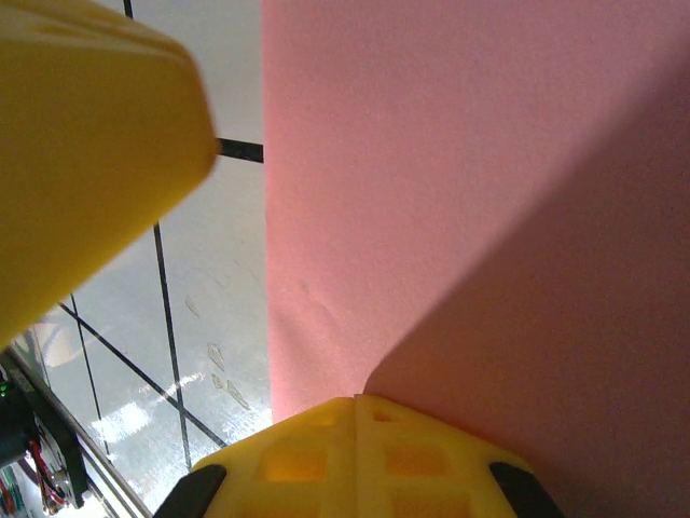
[request] closer one? point (300, 161) / point (583, 423)
[reply] point (583, 423)
[request] Please tell me the depth of point (541, 465) as seen from the camera. Measure in mm.
[reply] 69 mm
[request] Can you measure point (279, 36) to point (541, 465)? Measure in mm.
[reply] 89 mm
[request] What's the distance to point (279, 36) from the camera position? Measure in mm.
[reply] 80 mm
[request] Give me the range from the camera to point (444, 418). Measure in mm.
[reply] 79 mm
